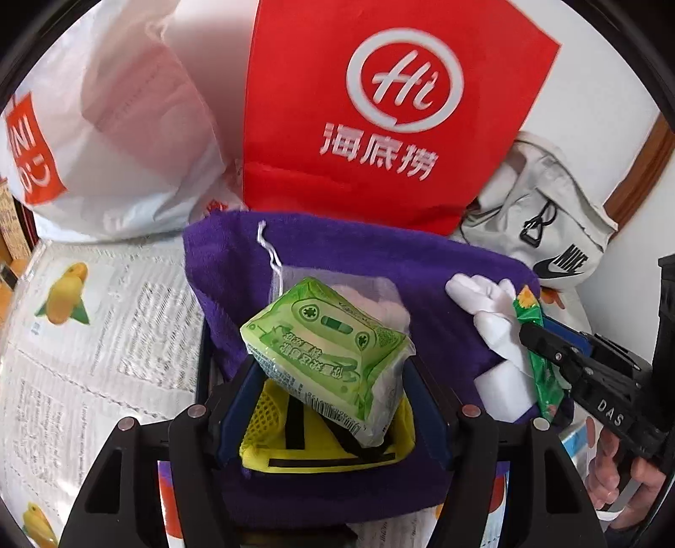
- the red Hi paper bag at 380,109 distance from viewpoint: 0.154 m
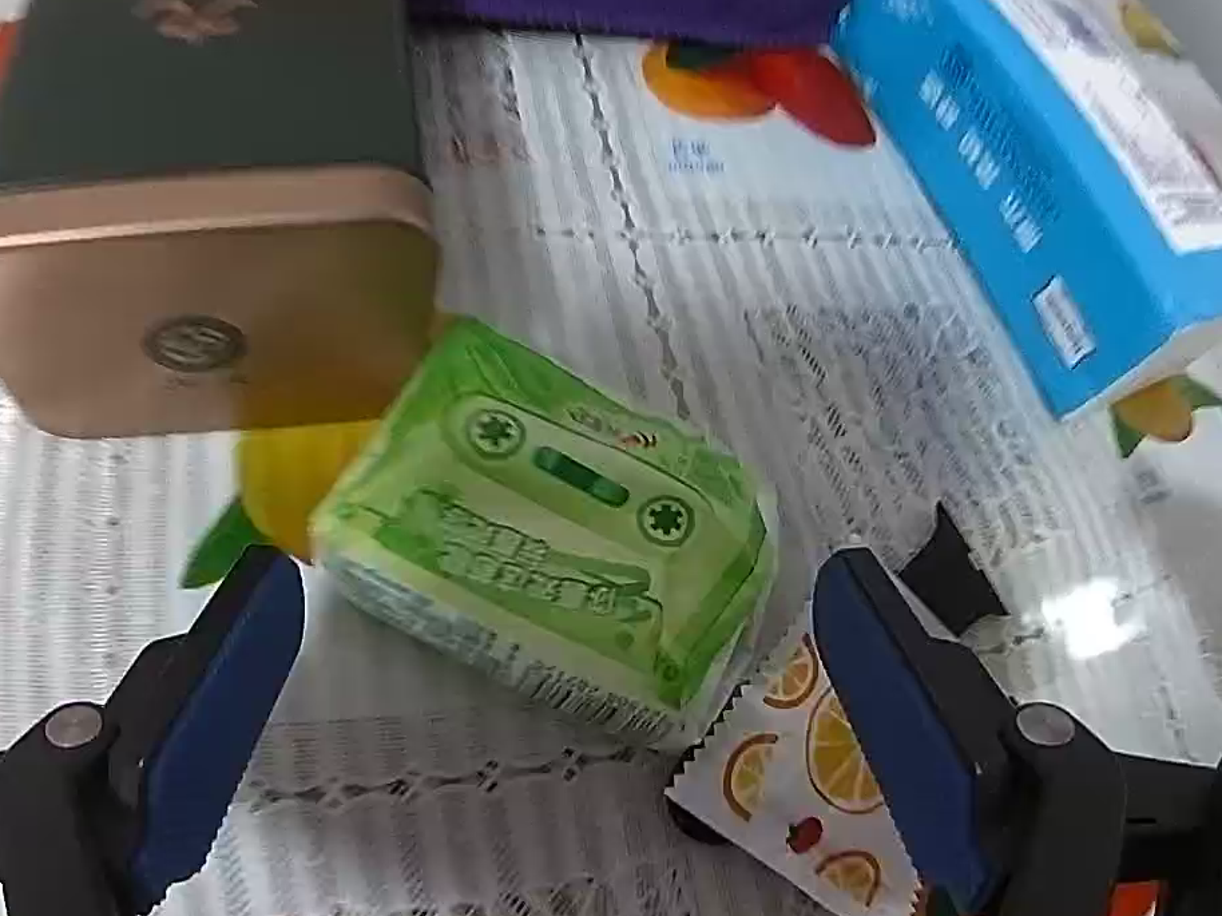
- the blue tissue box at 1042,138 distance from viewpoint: 0.188 m
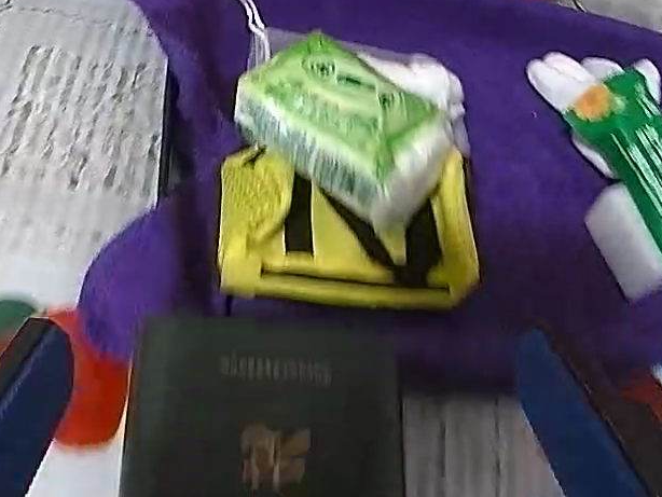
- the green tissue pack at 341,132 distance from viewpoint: 0.235 m
